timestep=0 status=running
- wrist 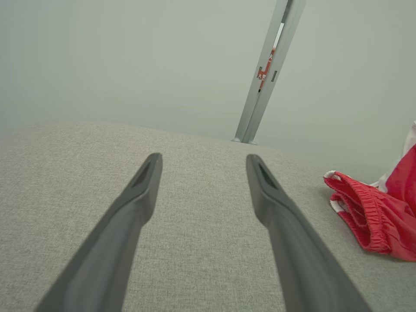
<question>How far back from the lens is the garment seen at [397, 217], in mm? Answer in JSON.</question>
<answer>{"value_mm": 270}</answer>
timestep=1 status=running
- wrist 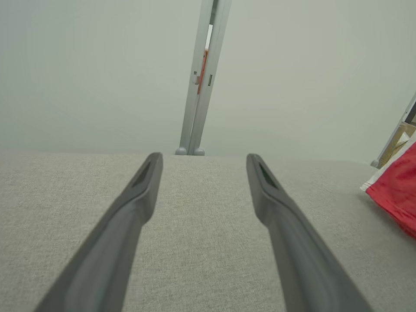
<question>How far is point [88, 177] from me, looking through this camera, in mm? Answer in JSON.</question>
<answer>{"value_mm": 306}</answer>
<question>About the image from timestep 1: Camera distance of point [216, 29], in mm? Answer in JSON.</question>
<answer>{"value_mm": 595}</answer>
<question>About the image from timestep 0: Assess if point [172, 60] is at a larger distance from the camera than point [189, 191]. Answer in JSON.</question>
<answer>{"value": true}</answer>
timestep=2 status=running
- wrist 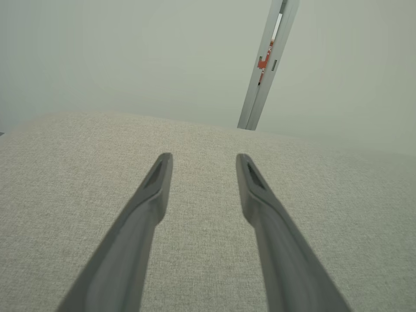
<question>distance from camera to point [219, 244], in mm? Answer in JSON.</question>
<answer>{"value_mm": 223}</answer>
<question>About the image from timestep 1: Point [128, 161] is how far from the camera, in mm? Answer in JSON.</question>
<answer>{"value_mm": 372}</answer>
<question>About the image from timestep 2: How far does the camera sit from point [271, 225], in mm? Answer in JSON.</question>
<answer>{"value_mm": 75}</answer>
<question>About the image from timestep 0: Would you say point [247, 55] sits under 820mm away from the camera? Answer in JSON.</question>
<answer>{"value": true}</answer>
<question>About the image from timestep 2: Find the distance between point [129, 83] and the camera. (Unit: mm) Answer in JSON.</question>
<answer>{"value_mm": 704}</answer>
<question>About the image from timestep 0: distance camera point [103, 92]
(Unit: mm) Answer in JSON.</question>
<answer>{"value_mm": 676}</answer>
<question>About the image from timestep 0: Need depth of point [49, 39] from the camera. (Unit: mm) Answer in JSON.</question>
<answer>{"value_mm": 580}</answer>
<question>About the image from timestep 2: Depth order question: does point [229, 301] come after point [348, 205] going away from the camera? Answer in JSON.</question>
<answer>{"value": false}</answer>
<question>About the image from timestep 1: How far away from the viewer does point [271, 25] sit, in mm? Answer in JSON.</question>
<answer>{"value_mm": 632}</answer>
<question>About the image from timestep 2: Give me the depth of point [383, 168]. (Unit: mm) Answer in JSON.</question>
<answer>{"value_mm": 451}</answer>
